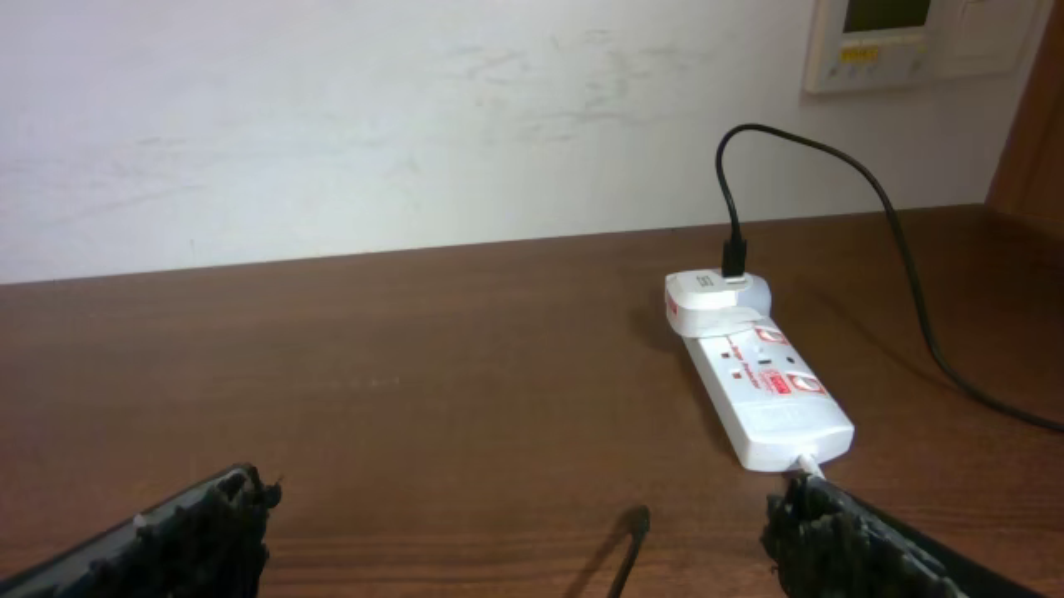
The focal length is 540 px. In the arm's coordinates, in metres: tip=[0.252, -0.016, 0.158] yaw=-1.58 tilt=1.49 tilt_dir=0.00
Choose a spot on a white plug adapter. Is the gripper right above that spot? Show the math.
White plug adapter: pixel (719, 298)
Where the gripper would land: below the picture
Offset right in the picture ≈ 0.123 m
Offset up in the picture ≈ 0.264 m
Picture right, in the arm's axes = (cos(yaw), sin(yaw)) = (cos(-1.58), sin(-1.58)) = (-0.009, -1.000)
Picture up, in the arm's axes = (-sin(yaw), cos(yaw)) = (1.000, -0.009)
Move = offset right × picture right + offset up × picture up = 0.123 × (-0.009, -1.000) + 0.264 × (1.000, -0.009) = (0.263, -0.125) m
Goal = tip + move = (0.252, -0.016) + (0.263, -0.125) = (0.515, -0.141) m
Distance to move = √(0.263² + (-0.125)²) = 0.291 m
Lined up (within 0.02 m)? 0.291 ≥ 0.02, so no
